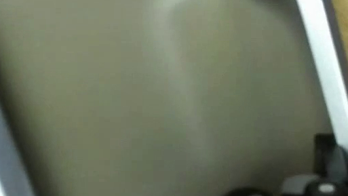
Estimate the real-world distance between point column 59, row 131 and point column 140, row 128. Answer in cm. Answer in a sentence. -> The real-world distance between point column 59, row 131 and point column 140, row 128 is approximately 2.5 cm.
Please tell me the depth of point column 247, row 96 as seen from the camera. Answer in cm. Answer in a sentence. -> Relative to the camera, point column 247, row 96 sits at a depth of 18.8 cm.
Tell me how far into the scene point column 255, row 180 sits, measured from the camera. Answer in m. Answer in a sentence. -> Point column 255, row 180 has a depth from the camera of 0.176 m.
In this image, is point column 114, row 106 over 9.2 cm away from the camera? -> yes
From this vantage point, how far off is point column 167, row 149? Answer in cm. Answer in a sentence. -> The range from the camera to point column 167, row 149 is 16.0 cm.
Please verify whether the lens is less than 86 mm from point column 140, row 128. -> no
